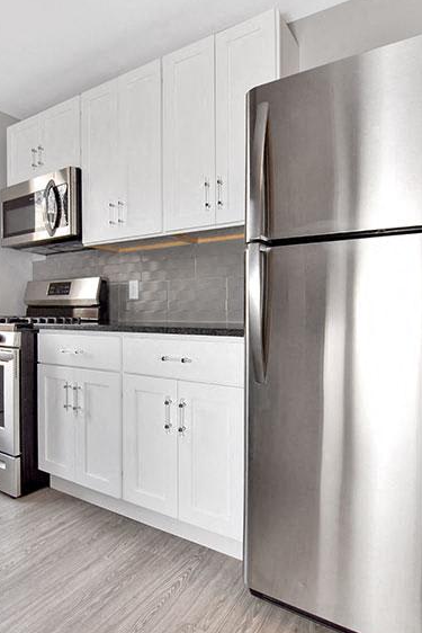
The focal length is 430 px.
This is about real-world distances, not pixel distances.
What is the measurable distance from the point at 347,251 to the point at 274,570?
1.02 m

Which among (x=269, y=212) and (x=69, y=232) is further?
(x=69, y=232)

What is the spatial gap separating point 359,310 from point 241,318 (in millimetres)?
1152

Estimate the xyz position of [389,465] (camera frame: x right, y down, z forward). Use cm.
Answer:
(48, 41, 117)

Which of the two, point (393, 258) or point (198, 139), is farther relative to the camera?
point (198, 139)

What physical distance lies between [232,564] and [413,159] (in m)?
1.55

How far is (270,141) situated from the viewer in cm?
138

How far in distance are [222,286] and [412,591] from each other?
1.61 meters

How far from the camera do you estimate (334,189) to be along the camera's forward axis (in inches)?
49.7

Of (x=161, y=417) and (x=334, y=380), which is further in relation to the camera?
(x=161, y=417)

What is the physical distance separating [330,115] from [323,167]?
5.6 inches

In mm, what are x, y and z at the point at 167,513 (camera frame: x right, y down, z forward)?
(-189, 845, 1810)

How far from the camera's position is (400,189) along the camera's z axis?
46.2 inches

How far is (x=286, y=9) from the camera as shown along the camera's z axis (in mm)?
2153

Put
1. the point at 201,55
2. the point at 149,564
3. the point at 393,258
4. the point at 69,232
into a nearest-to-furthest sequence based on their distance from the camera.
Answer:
the point at 393,258, the point at 149,564, the point at 201,55, the point at 69,232

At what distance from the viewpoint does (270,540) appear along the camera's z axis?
136 cm

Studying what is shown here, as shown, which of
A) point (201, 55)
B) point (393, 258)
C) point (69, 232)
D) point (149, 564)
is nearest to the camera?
point (393, 258)

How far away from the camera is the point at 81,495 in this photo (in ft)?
7.27

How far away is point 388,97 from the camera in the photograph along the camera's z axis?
1197mm

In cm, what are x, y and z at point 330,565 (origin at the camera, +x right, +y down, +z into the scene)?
(35, 74, 125)

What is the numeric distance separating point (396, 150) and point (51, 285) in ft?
8.02

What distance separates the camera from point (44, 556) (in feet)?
5.55

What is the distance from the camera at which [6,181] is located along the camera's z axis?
3.22 metres
